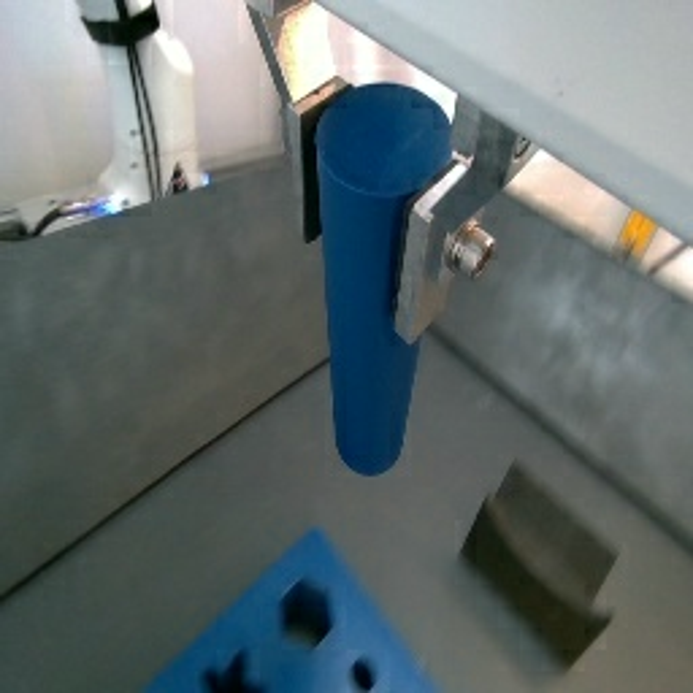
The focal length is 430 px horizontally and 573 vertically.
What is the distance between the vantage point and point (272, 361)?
20.91 inches

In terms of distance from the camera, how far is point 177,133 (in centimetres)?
57.5

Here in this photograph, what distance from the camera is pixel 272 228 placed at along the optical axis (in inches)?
21.39

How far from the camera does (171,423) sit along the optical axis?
44.8 cm

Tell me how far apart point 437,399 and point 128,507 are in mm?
388

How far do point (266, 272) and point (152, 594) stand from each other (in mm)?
295

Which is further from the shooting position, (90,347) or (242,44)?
(242,44)

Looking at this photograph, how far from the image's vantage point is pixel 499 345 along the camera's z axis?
62.2 centimetres

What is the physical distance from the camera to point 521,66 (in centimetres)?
6.5

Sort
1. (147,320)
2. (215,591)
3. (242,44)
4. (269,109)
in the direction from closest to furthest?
(215,591), (147,320), (242,44), (269,109)

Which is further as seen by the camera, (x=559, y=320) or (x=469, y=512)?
(x=559, y=320)

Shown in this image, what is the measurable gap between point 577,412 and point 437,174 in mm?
545

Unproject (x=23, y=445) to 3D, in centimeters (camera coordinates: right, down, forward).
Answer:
(-27.4, 6.2, 36.4)

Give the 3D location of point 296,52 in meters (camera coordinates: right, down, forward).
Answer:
(-0.012, -0.065, 0.124)

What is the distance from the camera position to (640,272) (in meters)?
0.572

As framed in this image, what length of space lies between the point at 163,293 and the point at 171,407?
9.1 centimetres

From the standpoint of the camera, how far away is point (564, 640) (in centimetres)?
38.1

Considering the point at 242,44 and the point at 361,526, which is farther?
the point at 242,44

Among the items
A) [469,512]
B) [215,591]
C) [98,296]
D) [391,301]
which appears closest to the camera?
[391,301]

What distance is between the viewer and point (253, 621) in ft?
1.064

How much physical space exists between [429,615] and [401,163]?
0.370m

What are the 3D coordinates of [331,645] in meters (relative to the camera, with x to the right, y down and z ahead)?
(-0.005, 0.170, 0.323)

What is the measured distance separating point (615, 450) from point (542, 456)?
0.298 ft
